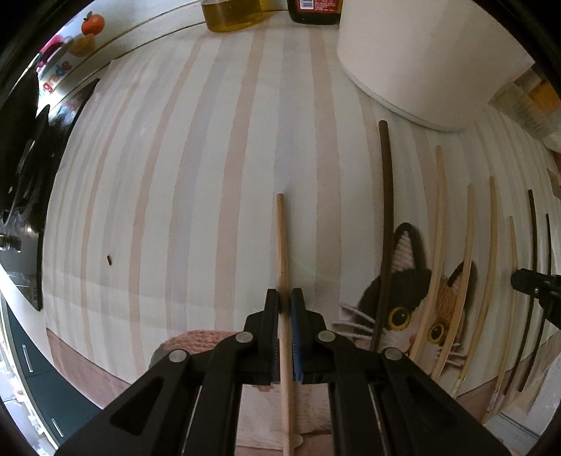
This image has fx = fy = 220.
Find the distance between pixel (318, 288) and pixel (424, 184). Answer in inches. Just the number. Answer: 4.1
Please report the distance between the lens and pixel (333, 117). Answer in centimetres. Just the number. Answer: 13.6
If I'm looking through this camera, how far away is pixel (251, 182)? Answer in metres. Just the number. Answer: 0.133
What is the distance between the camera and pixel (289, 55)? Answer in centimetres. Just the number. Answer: 14.8
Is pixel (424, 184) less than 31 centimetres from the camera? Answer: yes
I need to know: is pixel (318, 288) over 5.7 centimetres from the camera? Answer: yes
